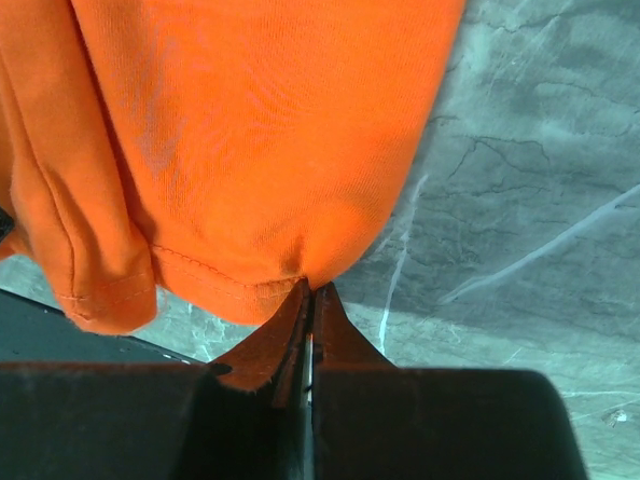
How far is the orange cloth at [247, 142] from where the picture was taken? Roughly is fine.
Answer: approximately 116 mm
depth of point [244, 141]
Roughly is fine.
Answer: approximately 116 mm
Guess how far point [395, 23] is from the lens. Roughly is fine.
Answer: approximately 85 mm
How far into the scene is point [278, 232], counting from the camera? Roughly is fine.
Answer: approximately 128 mm
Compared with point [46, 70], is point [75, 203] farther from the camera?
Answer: yes
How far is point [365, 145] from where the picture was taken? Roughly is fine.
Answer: approximately 104 mm
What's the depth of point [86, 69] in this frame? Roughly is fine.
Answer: approximately 117 mm
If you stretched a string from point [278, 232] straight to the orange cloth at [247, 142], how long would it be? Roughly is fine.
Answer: approximately 28 mm
